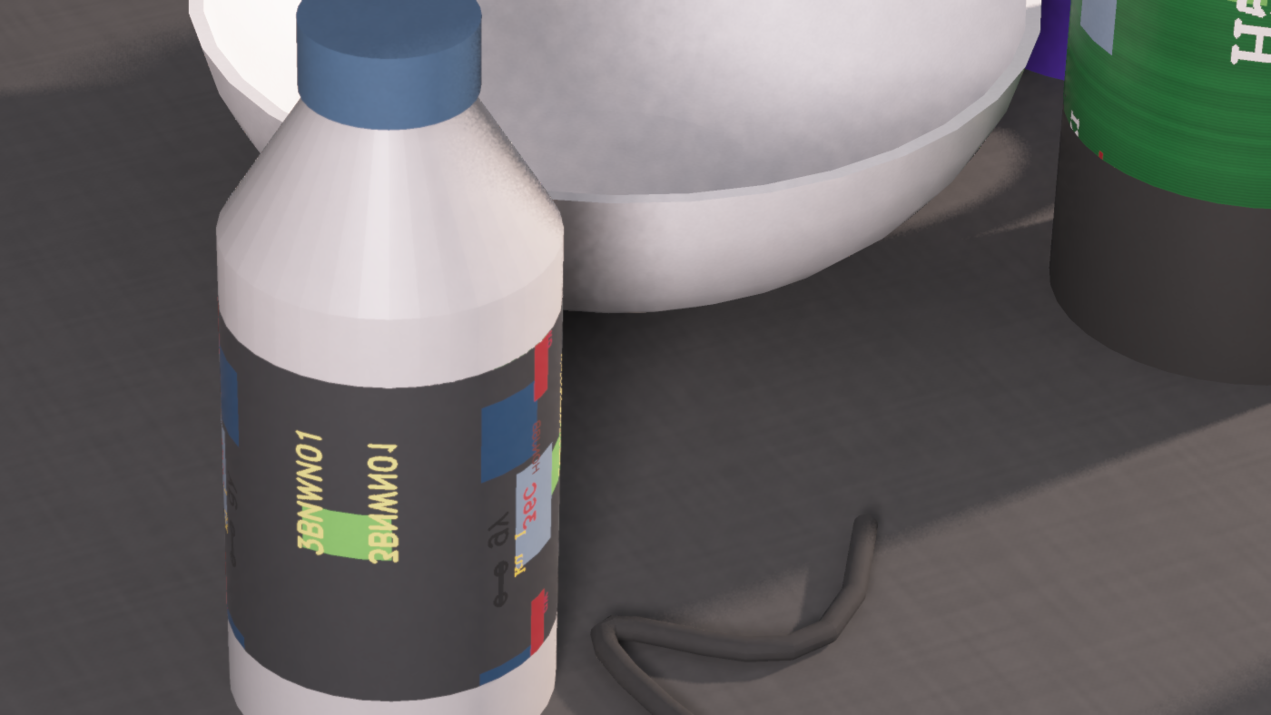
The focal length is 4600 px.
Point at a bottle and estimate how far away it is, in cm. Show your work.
Pixel: (390, 385)
Edges: (220, 357), (561, 357)
Apparent span = 561 - 220 = 341 px
True span ≈ 5.7 cm
Distance = focal length × true span / apparent span = 4600 × 5.7 / 341 = 76.9 cm
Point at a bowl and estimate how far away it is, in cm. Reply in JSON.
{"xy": [702, 124], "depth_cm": 97.2}
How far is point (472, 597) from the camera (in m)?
0.77
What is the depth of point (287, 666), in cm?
78.2
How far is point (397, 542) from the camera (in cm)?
76.2
